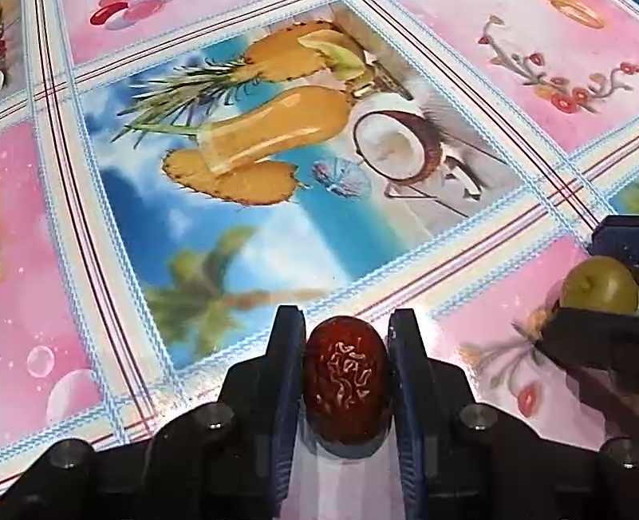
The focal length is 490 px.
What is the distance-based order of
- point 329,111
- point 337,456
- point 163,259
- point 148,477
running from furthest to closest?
1. point 329,111
2. point 163,259
3. point 337,456
4. point 148,477

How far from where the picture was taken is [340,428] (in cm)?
10.9

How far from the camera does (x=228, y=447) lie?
8.2cm

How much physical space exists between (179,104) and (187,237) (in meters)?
0.060

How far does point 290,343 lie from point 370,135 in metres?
0.088

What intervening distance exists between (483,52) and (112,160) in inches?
6.24

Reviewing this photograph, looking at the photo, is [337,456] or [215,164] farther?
[215,164]

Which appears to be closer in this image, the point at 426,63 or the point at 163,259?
the point at 163,259

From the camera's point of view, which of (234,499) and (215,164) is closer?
(234,499)

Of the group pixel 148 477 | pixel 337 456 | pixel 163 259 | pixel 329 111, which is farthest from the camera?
pixel 329 111

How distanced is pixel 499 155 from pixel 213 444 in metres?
0.135

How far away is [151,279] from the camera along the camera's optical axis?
0.141 metres

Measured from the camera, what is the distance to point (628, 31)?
0.205 m

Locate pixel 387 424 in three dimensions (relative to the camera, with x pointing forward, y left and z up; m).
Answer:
(0.122, -0.017, -0.043)

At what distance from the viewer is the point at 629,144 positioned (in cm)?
16.7

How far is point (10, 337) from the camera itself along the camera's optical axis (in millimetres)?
130

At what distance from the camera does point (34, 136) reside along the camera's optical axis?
0.549 feet

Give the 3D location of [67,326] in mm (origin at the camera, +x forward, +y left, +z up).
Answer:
(133, 75, -22)

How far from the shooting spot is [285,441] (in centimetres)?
9.1

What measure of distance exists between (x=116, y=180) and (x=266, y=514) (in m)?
0.124

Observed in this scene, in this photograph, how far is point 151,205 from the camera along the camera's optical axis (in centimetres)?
15.3

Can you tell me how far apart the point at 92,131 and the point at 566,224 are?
0.571ft

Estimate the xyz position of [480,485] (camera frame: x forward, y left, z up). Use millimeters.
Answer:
(70, -25, -37)
